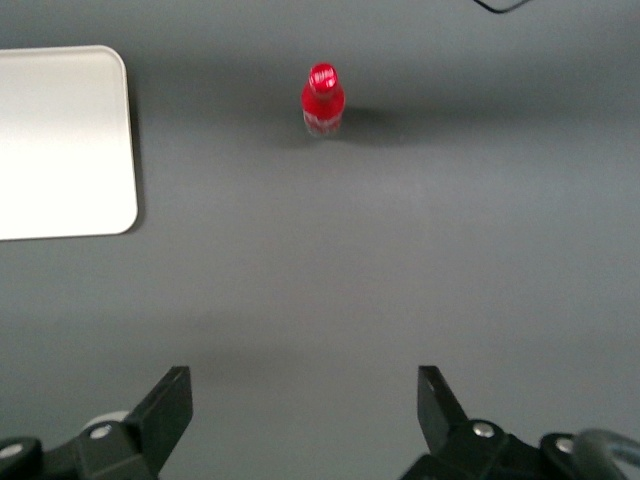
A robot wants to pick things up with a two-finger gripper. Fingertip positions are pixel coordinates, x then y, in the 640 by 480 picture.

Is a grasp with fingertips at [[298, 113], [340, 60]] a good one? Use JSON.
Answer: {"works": true}

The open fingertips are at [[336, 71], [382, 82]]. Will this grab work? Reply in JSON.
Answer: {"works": false, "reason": "finger_hits_object"}

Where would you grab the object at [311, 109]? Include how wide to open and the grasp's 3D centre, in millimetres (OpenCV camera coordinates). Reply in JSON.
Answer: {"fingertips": [[299, 109], [346, 72]], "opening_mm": 66, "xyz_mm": [-1, -166, 426]}

